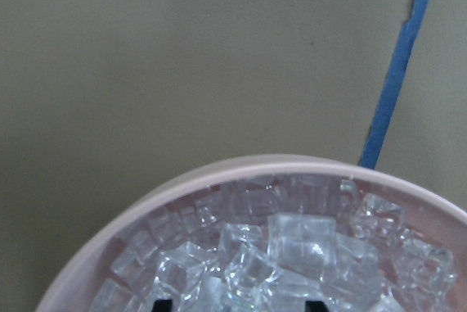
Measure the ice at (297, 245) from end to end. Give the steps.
Physical size ≈ 2.9 cm
Edge pixels: (268, 245), (333, 246)
Size in the image = √((333 − 268)² + (246 − 245)²) = 65 px
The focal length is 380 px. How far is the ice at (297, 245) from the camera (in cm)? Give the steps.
Depth = focal length × physical size ÷ size in the image = 380 × 2.9 ÷ 65 = 17.0 cm
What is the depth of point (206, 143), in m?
0.222
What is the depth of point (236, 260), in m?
0.169
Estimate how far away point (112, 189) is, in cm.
22.6
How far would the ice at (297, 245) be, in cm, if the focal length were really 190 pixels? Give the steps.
Depth = focal length × physical size ÷ size in the image = 190 × 2.9 ÷ 65 = 8.5 cm
